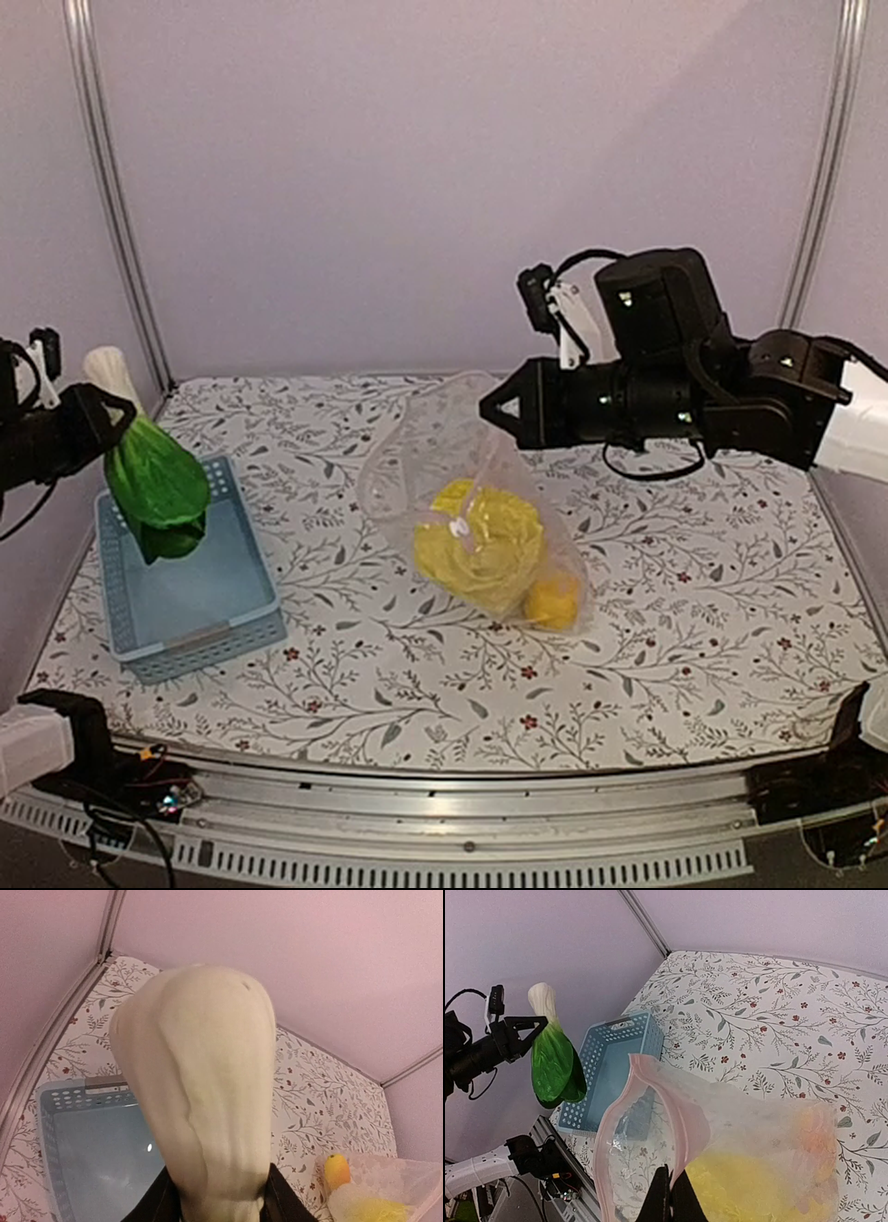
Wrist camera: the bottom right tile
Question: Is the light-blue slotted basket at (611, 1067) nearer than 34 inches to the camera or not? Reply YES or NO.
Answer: YES

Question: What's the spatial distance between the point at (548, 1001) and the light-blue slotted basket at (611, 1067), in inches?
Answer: 10.5 inches

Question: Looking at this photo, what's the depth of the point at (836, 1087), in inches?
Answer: 13.1 inches

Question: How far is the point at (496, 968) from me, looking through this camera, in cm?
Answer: 46.7 centimeters

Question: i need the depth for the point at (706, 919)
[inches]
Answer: 23.5 inches

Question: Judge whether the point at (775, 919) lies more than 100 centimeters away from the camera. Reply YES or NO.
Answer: NO

